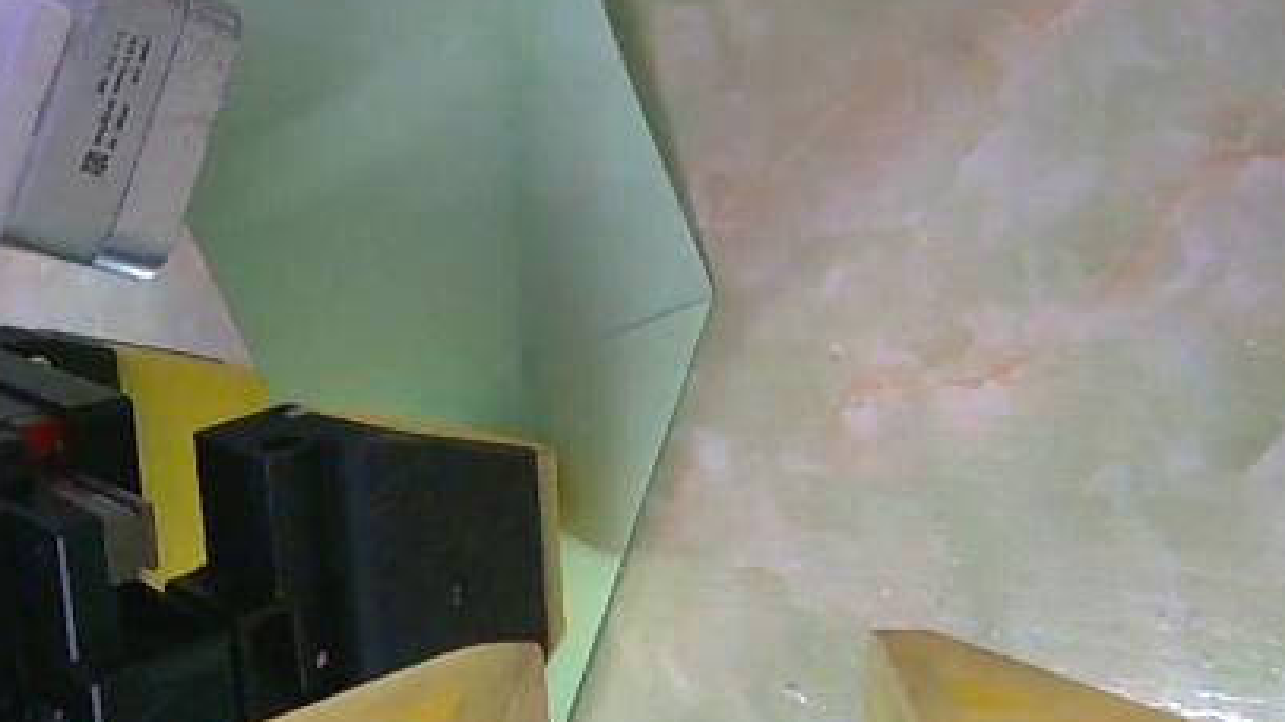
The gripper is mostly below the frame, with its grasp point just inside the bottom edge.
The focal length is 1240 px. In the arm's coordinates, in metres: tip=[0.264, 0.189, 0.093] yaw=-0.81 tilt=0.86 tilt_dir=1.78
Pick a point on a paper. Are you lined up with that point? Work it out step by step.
Paper: pixel (438, 220)
Spot straight below the gripper: (1173, 491)
Error right in the image ≈ -0.149 m
Error up in the image ≈ 0.033 m
Image right, in the arm's axes = (cos(yaw), sin(yaw)) = (cos(-0.81), sin(-0.81)) = (0.689, -0.724)
Image up, in the arm's axes = (-sin(yaw), cos(yaw)) = (0.724, 0.689)
Move = error right * image right + error up * image up = -0.149 * (0.689, -0.724) + 0.033 * (0.724, 0.689) = (-0.079, 0.131) m
Goal = tip + move = (0.264, 0.189) + (-0.079, 0.131) = (0.185, 0.320) m
Distance to move = sqrt((-0.079)^2 + 0.131^2) = 0.153 m
Lined up (within 0.02 m)? 0.153 >= 0.02, so no
